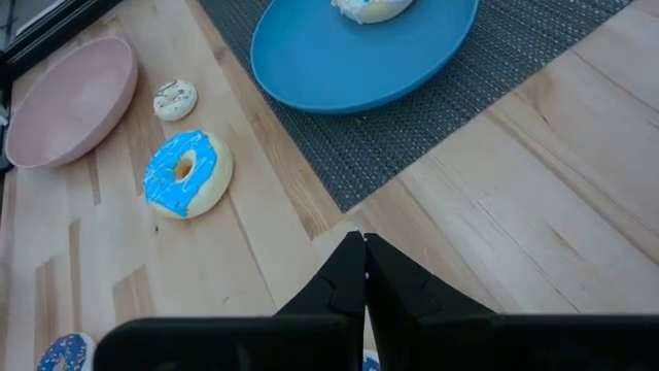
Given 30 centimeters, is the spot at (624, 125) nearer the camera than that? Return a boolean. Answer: True
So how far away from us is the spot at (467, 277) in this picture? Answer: 20.0 centimeters.
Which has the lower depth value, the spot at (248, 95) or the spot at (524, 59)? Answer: The spot at (524, 59).
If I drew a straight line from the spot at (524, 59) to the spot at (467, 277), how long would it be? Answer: 16.9 centimeters.
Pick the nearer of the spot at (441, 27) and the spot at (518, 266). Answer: The spot at (518, 266).
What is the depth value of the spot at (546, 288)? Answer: 18.5 centimeters.
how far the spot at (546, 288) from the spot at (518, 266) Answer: 1.7 centimeters.
